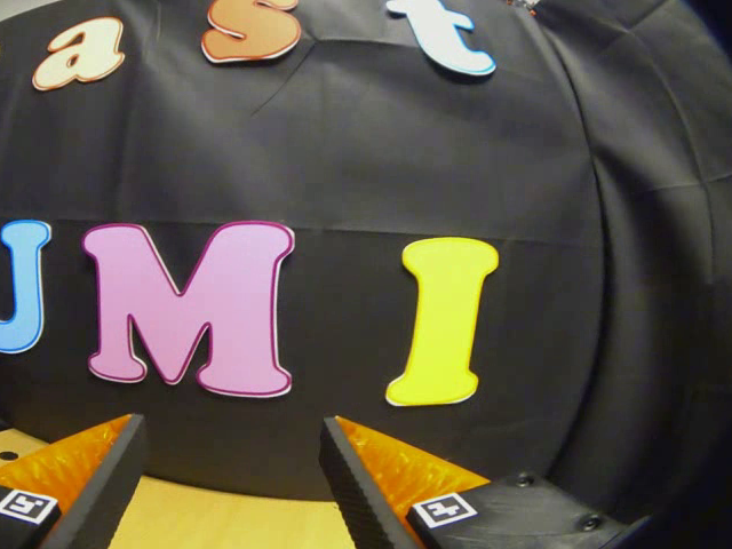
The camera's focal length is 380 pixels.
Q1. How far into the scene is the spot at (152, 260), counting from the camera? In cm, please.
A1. 46.8

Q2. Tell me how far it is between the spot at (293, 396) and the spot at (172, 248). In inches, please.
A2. 12.3

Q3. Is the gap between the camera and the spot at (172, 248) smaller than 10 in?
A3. No

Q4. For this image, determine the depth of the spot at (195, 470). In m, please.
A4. 0.529

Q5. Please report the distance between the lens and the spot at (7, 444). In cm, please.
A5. 46.4

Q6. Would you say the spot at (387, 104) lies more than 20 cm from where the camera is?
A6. Yes

